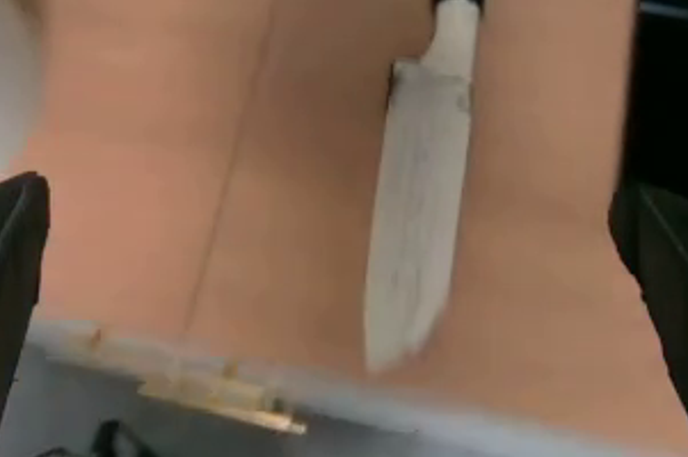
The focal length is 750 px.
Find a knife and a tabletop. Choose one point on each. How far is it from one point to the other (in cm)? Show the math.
Knife: at (433, 174), depth: about 35.1 cm
Tabletop: at (238, 37), depth: about 39.0 cm
Offset across the image: about 11.9 cm
Depth offset = 39.0 - 35.1 = 3.9 cm
Total distance = sqrt(offset across the image^2 + depth offset^2) = sqrt(11.9^2 + 3.9^2) = 12.5 cm
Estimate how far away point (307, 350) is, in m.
0.334
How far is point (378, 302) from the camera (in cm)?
33.7
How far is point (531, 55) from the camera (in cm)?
36.7
